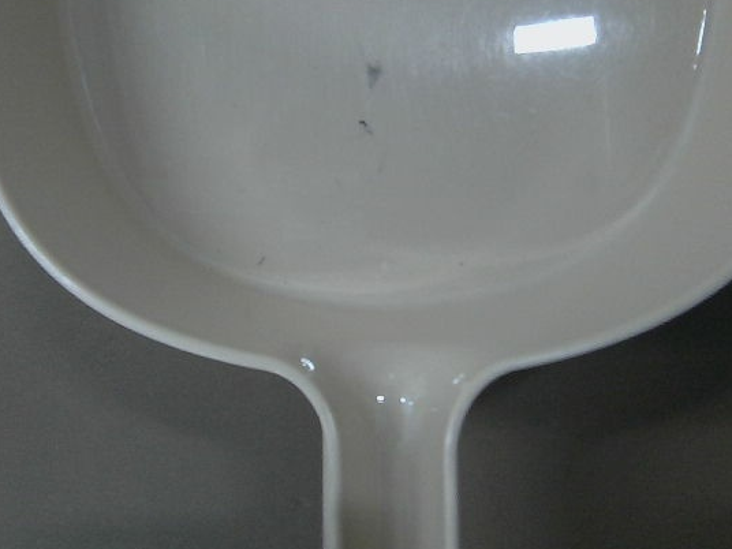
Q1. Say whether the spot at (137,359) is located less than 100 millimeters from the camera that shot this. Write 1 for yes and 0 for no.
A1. 0

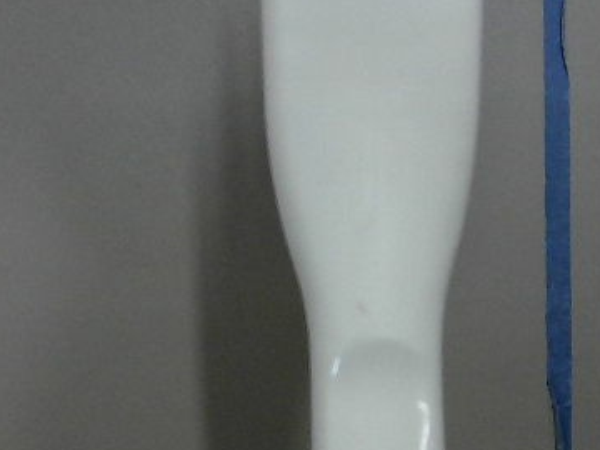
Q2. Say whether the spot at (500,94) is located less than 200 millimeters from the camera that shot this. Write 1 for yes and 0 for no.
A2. 0

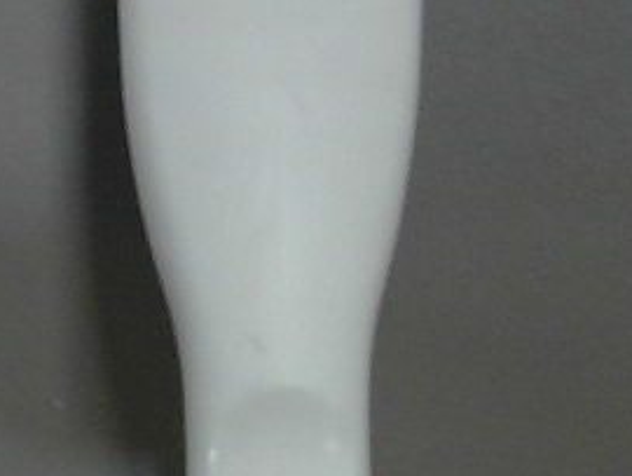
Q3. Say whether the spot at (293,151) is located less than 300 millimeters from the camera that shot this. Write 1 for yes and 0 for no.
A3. 1

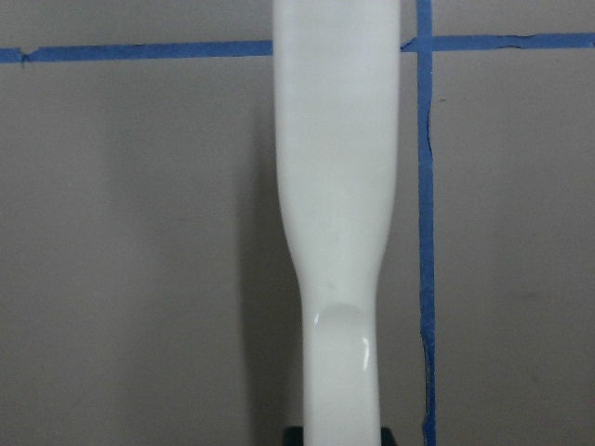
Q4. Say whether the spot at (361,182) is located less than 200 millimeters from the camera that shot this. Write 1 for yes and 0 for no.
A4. 1

